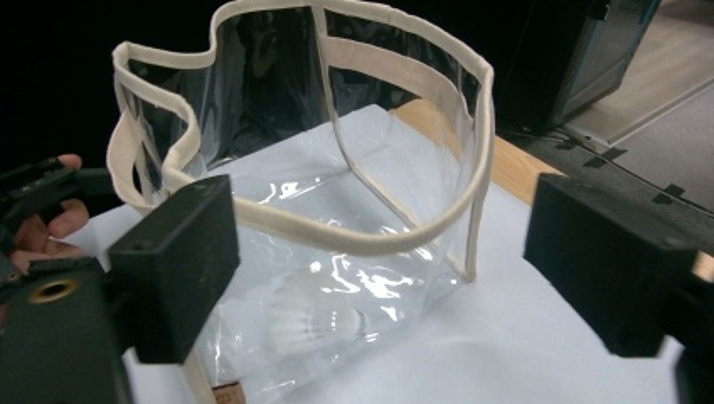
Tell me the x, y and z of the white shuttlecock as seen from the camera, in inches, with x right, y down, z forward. (-1.5, 4.1, 12.5)
